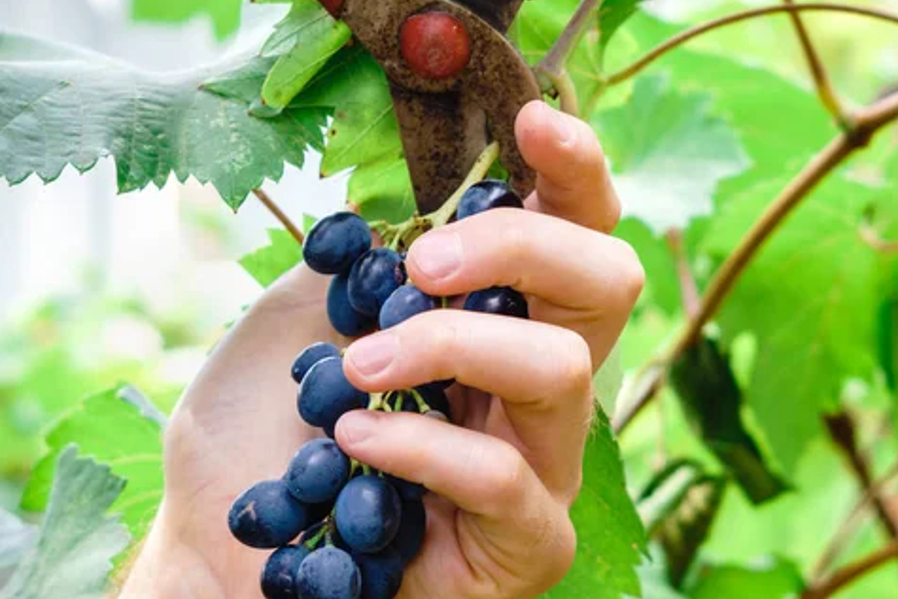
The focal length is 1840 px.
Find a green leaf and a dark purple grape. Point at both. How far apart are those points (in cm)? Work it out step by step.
Green leaf: at (588, 584), depth ≈ 58.5 cm
Dark purple grape: at (267, 516), depth ≈ 44.3 cm
Difference in the image plane ≈ 8.6 cm
Depth difference = 58.5 - 44.3 = 14.2 cm
Total distance = sqrt(difference in the image plane^2 + depth difference^2) = sqrt(8.6^2 + 14.2^2) = 16.6 cm
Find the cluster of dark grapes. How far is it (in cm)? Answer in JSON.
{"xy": [331, 490], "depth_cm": 44.2}
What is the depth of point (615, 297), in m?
0.455
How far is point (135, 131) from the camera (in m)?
0.470
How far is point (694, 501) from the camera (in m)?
0.755
